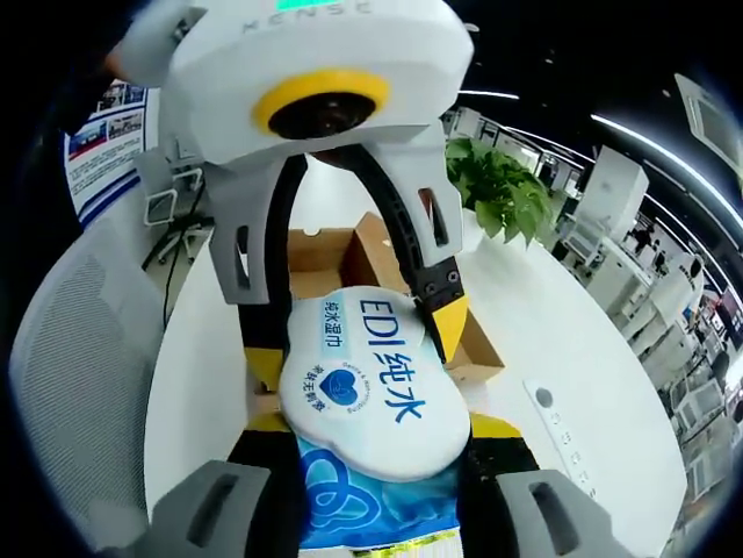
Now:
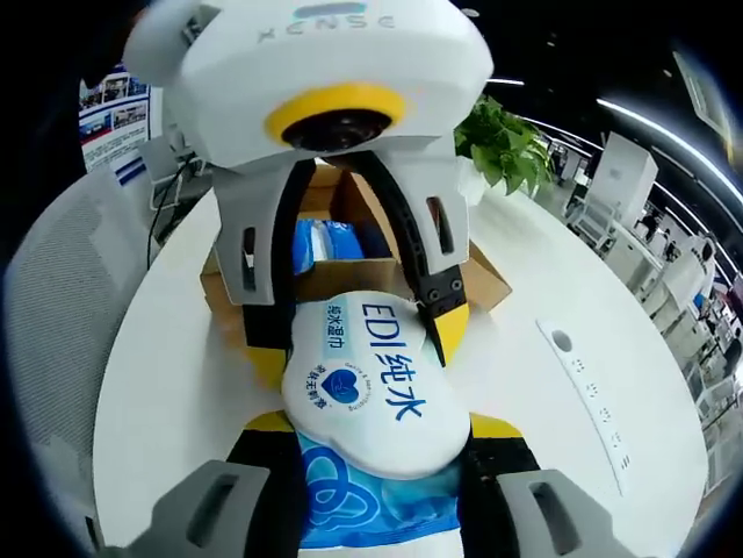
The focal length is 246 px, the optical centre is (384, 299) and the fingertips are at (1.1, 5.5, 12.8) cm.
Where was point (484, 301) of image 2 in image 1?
[479, 374]
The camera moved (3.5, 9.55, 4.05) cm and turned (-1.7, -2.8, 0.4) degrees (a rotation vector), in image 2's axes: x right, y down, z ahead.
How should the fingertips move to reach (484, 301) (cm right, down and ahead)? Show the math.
Match in image 1: (479, 374)
Lens distortion: too large to triangulate
Estimated depth ≈ 26.1 cm
Right of the camera ≈ 11.3 cm
Down from the camera ≈ 0.2 cm
From the fingertips = (right, down, depth) - fingertips = (11.3, 0.2, 26.1) - (1.1, 5.5, 12.8) = (10.2, -5.3, 13.3) cm
Is that point where the fingertips would close? no
